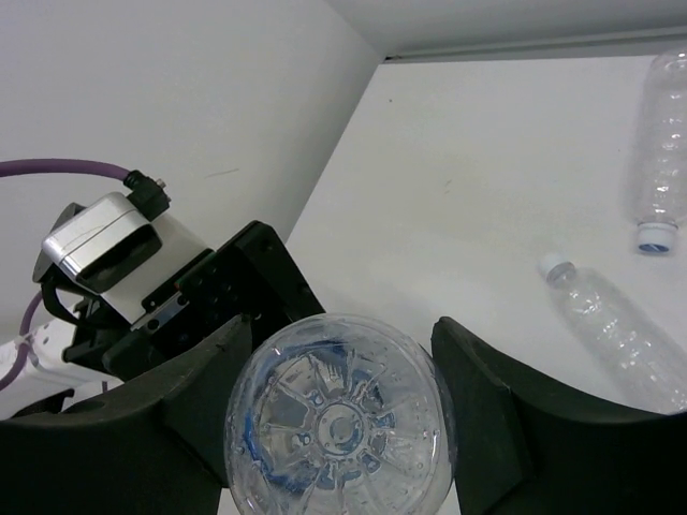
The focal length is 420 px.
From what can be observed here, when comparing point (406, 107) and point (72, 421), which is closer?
point (72, 421)

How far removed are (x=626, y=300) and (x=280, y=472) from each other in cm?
43.4

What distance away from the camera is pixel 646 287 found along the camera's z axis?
42.3 cm

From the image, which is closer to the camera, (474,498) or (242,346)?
(474,498)

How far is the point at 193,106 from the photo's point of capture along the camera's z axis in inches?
32.91

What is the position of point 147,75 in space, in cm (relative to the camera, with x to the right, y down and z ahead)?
(-37.8, -34.7, 77.5)

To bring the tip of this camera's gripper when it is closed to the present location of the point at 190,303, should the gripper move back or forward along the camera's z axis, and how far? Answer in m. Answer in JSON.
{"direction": "forward", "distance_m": 0.079}

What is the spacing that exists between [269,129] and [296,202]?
0.182 meters

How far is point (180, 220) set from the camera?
0.893 meters

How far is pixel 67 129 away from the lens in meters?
0.735

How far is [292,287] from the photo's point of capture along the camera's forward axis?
0.243 meters

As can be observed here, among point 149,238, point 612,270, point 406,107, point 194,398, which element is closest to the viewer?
point 194,398

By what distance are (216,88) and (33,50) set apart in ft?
0.971

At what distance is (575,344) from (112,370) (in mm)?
438

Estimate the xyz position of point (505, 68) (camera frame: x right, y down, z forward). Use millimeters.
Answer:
(239, -303, 652)

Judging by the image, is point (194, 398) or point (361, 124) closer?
point (194, 398)

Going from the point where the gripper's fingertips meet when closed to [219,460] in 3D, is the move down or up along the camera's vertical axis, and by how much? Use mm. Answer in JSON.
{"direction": "down", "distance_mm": 29}

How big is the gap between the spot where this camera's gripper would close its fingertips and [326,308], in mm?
622

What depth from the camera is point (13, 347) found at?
0.377 m

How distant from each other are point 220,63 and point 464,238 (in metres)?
0.605

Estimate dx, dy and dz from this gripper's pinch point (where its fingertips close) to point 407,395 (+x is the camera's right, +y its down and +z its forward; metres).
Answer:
(0.020, 0.018, -0.022)

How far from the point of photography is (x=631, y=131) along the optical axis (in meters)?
0.483

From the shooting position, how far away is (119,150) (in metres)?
0.789

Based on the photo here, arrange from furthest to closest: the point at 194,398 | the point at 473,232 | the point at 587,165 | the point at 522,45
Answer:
the point at 522,45 → the point at 473,232 → the point at 587,165 → the point at 194,398

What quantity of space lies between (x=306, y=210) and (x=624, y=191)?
0.610 metres

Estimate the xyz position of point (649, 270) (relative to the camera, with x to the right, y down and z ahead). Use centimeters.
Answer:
(30.4, 0.8, 42.5)

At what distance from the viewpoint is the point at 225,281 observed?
0.235 metres
